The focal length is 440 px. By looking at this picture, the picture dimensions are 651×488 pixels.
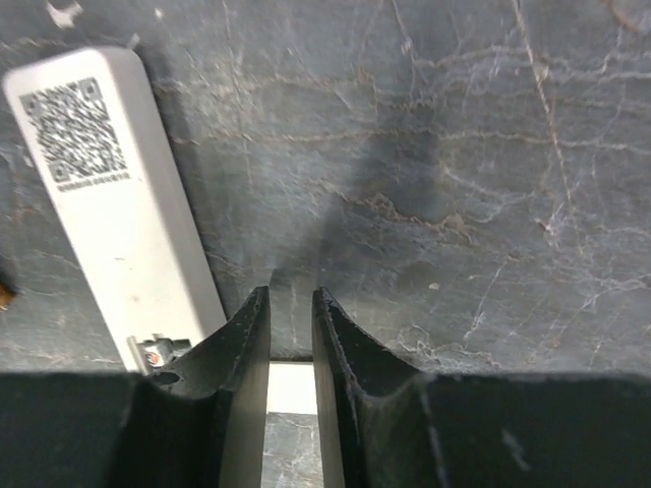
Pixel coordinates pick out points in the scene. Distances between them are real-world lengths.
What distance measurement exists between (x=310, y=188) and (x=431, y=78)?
4.7cm

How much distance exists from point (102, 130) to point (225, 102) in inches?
1.43

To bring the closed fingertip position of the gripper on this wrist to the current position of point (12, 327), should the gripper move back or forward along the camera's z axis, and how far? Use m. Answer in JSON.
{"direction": "forward", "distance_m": 0.031}

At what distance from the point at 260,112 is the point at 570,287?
0.363 ft

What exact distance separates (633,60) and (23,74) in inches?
6.34

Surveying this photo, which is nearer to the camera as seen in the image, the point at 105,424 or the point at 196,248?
the point at 105,424

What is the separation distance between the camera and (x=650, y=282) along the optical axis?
139 millimetres

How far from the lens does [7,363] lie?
0.189 metres

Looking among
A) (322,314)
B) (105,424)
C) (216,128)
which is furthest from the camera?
(216,128)

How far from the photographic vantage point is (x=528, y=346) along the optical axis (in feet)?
0.502

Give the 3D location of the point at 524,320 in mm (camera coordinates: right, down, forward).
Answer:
(65, 25, 149)

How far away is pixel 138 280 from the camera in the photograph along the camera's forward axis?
0.136m

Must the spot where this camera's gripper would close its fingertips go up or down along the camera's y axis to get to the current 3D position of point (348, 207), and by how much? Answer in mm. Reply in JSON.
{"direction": "up", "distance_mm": 29}

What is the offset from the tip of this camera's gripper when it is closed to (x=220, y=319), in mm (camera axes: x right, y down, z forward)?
(-26, 10, 7)

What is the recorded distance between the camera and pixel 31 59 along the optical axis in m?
0.133

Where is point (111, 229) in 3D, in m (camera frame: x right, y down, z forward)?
(-0.066, -0.005, 0.130)

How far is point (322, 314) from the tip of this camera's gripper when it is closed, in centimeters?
3.6

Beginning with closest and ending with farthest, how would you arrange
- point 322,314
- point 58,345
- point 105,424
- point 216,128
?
1. point 105,424
2. point 322,314
3. point 216,128
4. point 58,345

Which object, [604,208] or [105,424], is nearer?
[105,424]

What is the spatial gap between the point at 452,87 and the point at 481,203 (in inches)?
1.39

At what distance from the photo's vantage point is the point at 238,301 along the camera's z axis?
160mm

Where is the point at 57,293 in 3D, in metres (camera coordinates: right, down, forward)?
(-0.108, 0.020, 0.169)

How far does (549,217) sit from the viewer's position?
0.442ft

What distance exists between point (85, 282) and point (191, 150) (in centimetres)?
7.2

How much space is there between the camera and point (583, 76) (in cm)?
11.9

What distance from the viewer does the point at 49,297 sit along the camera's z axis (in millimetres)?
170

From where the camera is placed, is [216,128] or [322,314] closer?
[322,314]
